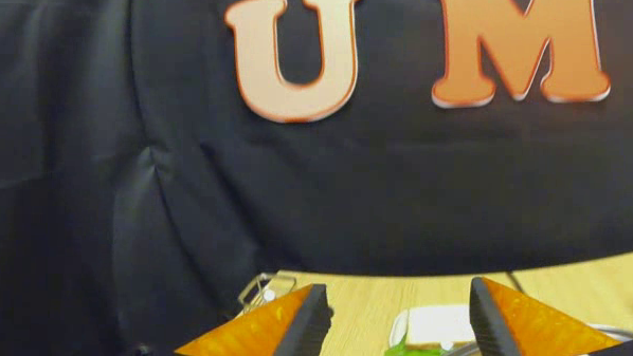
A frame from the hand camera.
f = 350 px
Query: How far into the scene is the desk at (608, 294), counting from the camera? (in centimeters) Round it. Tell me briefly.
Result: 41 cm, roughly.
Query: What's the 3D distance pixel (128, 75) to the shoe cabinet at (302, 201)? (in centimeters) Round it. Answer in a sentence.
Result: I can't find the shoe cabinet in this picture.
